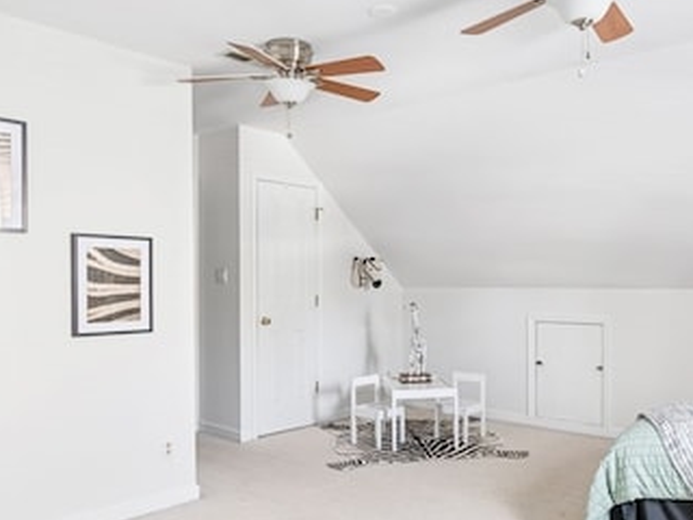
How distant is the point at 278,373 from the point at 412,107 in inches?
94.7

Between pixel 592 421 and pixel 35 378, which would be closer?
pixel 35 378

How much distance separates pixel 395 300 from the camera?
6581 millimetres

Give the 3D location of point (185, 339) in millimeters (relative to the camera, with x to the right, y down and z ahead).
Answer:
(-917, 461, 3987)

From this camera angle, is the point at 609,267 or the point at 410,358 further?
the point at 410,358

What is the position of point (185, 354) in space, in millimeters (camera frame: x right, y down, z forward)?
(-916, 548, 3979)

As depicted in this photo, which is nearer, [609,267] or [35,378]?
[35,378]

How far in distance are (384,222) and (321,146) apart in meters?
0.91

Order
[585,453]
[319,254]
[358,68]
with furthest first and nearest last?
[319,254] > [585,453] > [358,68]

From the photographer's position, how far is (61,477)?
3.44 meters

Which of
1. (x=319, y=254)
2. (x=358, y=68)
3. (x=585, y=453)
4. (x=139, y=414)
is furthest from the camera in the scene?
(x=319, y=254)

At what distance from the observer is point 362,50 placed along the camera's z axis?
11.8ft

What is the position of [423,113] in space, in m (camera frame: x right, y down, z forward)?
(0.52, -0.96, 4.45)

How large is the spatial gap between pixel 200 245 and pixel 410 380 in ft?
6.58

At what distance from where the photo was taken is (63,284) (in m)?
3.49

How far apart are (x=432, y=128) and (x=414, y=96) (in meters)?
0.35

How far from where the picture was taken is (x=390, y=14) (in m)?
3.10

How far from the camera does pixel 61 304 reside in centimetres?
348

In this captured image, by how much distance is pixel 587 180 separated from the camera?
4.33 m

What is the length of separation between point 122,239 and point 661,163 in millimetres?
3104

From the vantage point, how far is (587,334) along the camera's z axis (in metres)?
5.28

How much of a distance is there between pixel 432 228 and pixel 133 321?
2680mm

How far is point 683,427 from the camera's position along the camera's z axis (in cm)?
290
